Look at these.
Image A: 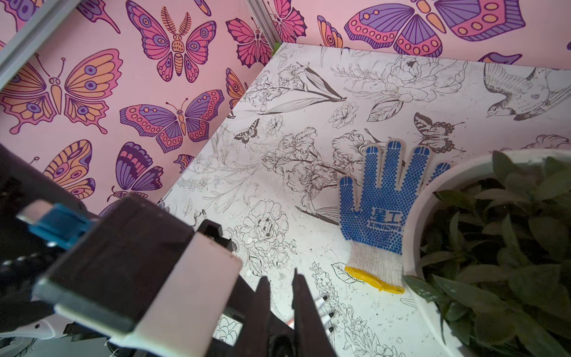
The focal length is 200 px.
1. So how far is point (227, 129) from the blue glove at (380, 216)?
About 0.476 m.
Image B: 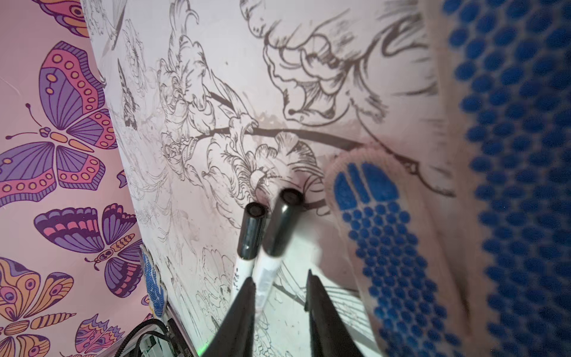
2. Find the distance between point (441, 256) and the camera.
About 0.060 m.
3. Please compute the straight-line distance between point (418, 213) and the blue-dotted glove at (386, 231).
About 0.012 m.
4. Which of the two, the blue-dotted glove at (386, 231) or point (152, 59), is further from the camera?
Point (152, 59).
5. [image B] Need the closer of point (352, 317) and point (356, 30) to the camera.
Point (356, 30).
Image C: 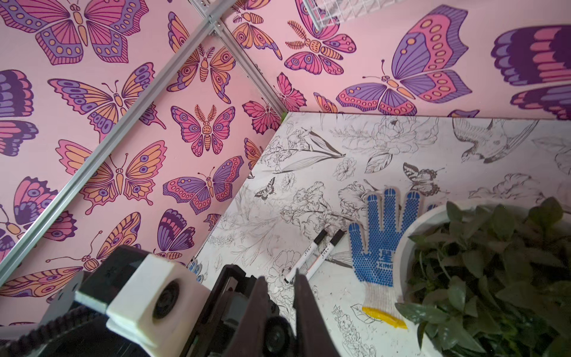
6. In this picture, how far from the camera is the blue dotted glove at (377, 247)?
About 0.371 m.
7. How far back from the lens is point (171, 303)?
About 0.116 m.
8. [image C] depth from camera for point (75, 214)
About 0.549 m.
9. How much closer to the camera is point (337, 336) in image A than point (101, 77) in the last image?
0.241 m.
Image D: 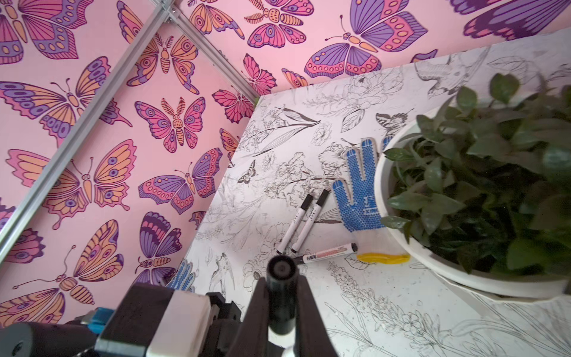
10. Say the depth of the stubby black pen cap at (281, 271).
About 0.082 m.
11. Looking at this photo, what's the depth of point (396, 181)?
About 0.235 m.
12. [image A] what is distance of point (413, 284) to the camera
About 0.147 m.
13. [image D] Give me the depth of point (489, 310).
About 0.229 m.
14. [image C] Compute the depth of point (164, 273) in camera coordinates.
About 0.107 m.
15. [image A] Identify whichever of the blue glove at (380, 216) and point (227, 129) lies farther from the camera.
Point (227, 129).
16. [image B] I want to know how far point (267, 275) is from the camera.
About 0.118 m.
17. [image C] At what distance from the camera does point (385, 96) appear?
About 0.491 m.
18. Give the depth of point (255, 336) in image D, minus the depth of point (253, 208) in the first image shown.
-0.380 m.
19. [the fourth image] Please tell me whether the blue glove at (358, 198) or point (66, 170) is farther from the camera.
Point (66, 170).
